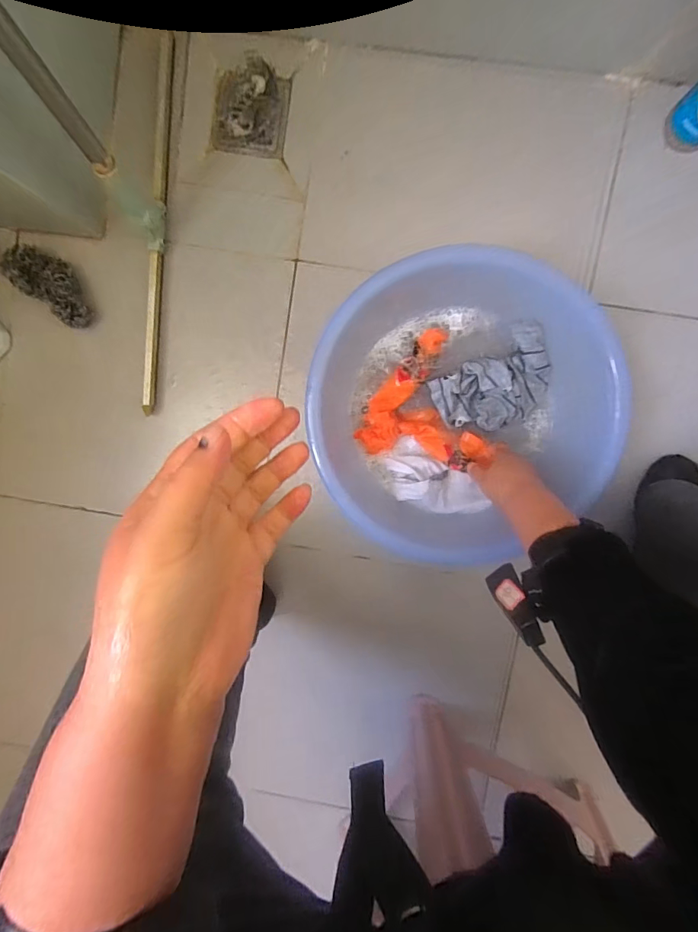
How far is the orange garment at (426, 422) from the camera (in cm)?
60.8
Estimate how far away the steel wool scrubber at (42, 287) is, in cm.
61.9
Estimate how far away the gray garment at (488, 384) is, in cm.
59.3
